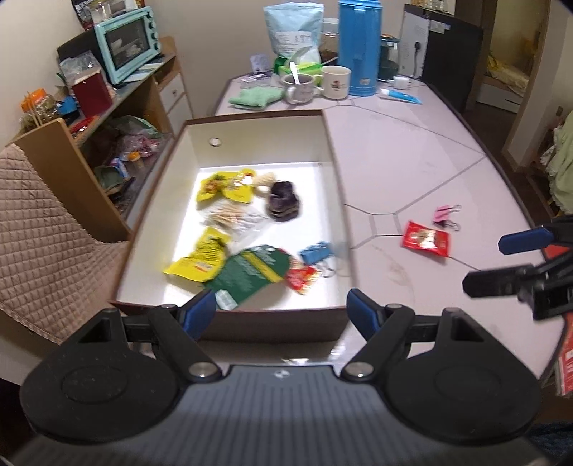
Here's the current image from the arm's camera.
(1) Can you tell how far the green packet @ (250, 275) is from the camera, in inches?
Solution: Maybe 12.6 in.
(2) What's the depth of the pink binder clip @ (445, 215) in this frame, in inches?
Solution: 15.4 in from the camera.
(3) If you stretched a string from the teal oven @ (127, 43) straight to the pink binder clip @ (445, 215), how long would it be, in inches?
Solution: Just about 52.8 in.
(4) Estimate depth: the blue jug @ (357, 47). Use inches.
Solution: 22.9 in from the camera.
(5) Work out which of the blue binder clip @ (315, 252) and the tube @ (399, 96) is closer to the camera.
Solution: The blue binder clip, it seems.
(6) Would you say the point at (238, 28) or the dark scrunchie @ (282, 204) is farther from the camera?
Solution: It's the point at (238, 28).
